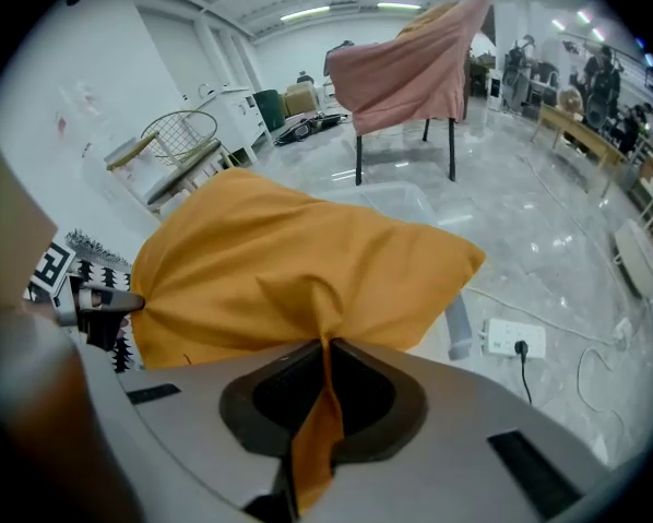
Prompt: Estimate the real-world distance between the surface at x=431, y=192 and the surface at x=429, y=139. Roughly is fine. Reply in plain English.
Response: ~29 inches

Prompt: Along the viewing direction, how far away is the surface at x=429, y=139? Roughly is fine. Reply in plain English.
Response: Roughly 37 inches.

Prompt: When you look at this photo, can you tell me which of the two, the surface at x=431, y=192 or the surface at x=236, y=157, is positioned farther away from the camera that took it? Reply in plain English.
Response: The surface at x=236, y=157 is further away.

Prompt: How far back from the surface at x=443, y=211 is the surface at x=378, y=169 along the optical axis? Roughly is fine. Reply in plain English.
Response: Estimated 10 inches.

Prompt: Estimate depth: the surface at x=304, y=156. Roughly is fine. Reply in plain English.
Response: About 47 inches.

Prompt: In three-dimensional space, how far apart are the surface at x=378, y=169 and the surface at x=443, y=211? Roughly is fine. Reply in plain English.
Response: They're about 17 inches apart.

